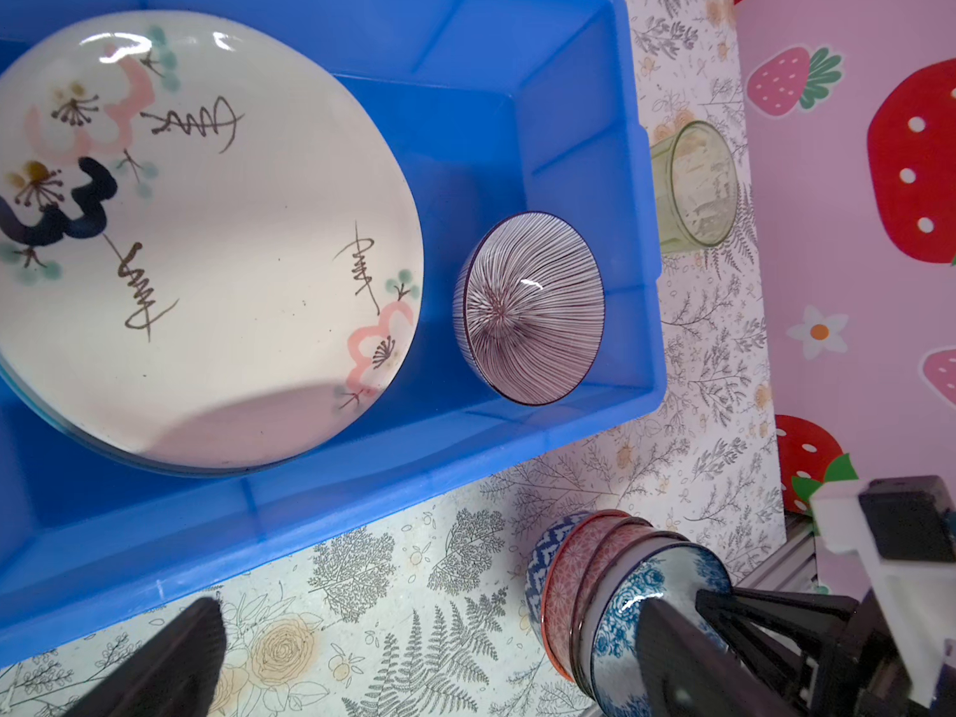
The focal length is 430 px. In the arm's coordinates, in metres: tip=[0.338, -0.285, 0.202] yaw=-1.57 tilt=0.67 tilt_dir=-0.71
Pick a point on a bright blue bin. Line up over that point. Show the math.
Bright blue bin: pixel (11, 540)
Going straight down, the gripper lands at: (321, 513)
Gap right in the picture ≈ -0.116 m
Gap up in the picture ≈ -0.012 m
Picture right, in the arm's axes = (cos(yaw), sin(yaw)) = (cos(-1.57), sin(-1.57)) = (0.001, -1.000)
Picture up, in the arm's axes = (-sin(yaw), cos(yaw)) = (1.000, 0.001)
Move = gap right × picture right + gap up × picture up = -0.116 × (0.001, -1.000) + (-0.012) × (1.000, 0.001) = (-0.012, 0.116) m
New position = tip + move = (0.338, -0.285) + (-0.012, 0.116) = (0.326, -0.169) m
Length of the move = √((-0.012)² + 0.116²) = 0.117 m
Lined up to begin with (within 0.02 m)? 0.117 ≥ 0.02, so no
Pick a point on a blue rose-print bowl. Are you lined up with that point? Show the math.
Blue rose-print bowl: pixel (681, 569)
Going straight down, the gripper lands at: (321, 513)
Gap right in the picture ≈ 0.252 m
Gap up in the picture ≈ -0.069 m
Picture right, in the arm's axes = (cos(yaw), sin(yaw)) = (cos(-1.57), sin(-1.57)) = (0.001, -1.000)
Picture up, in the arm's axes = (-sin(yaw), cos(yaw)) = (1.000, 0.001)
Move = gap right × picture right + gap up × picture up = 0.252 × (0.001, -1.000) + (-0.069) × (1.000, 0.001) = (-0.069, -0.252) m
New position = tip + move = (0.338, -0.285) + (-0.069, -0.252) = (0.269, -0.537) m
Length of the move = √((-0.069)² + (-0.252)²) = 0.261 m
Lined up (within 0.02 m)? 0.261 ≥ 0.02, so no
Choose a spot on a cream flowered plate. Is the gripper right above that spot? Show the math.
Cream flowered plate: pixel (185, 211)
Going straight down, the gripper lands at: (321, 513)
Gap right in the picture ≈ -0.052 m
Gap up in the picture ≈ 0.130 m
Picture right, in the arm's axes = (cos(yaw), sin(yaw)) = (cos(-1.57), sin(-1.57)) = (0.001, -1.000)
Picture up, in the arm's axes = (-sin(yaw), cos(yaw)) = (1.000, 0.001)
Move = gap right × picture right + gap up × picture up = -0.052 × (0.001, -1.000) + 0.130 × (1.000, 0.001) = (0.130, 0.052) m
New position = tip + move = (0.338, -0.285) + (0.130, 0.052) = (0.468, -0.233) m
Length of the move = √(0.130² + 0.052²) = 0.140 m
Lined up (within 0.02 m)? 0.140 ≥ 0.02, so no
